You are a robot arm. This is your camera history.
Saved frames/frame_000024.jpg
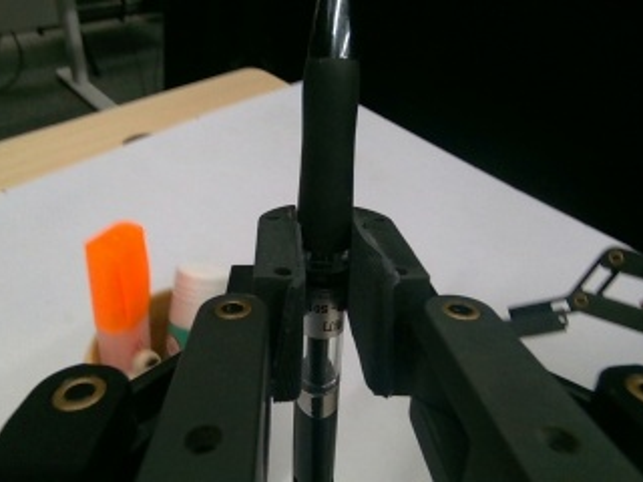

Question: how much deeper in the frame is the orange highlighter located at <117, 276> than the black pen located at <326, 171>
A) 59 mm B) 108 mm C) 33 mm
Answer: A) 59 mm

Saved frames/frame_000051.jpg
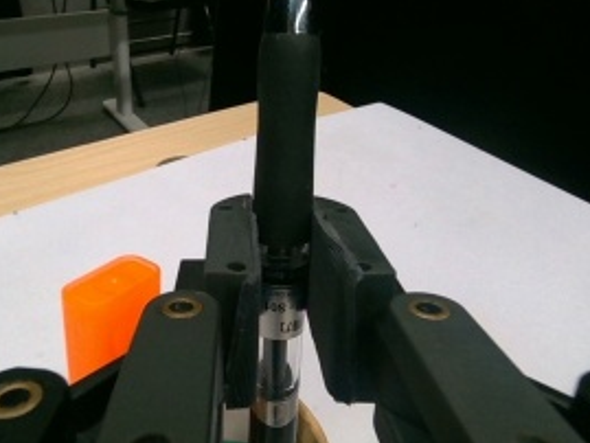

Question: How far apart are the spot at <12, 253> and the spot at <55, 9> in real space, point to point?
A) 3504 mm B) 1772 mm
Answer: B) 1772 mm

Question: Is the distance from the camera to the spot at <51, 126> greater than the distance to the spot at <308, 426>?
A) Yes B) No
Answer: A) Yes

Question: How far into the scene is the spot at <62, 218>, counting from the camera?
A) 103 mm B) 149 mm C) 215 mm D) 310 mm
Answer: D) 310 mm

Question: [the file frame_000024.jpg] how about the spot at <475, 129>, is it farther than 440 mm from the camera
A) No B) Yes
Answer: B) Yes

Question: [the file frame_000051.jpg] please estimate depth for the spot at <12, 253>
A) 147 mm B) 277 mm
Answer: B) 277 mm

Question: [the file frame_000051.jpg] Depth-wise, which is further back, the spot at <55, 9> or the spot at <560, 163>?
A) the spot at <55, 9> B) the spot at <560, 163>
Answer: A) the spot at <55, 9>

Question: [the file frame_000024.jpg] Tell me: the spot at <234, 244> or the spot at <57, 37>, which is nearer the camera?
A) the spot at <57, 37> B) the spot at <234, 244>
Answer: B) the spot at <234, 244>

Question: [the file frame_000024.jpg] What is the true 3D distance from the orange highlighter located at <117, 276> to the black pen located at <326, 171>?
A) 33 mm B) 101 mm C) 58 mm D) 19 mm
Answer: B) 101 mm

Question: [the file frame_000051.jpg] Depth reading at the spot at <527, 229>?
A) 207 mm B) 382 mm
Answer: B) 382 mm

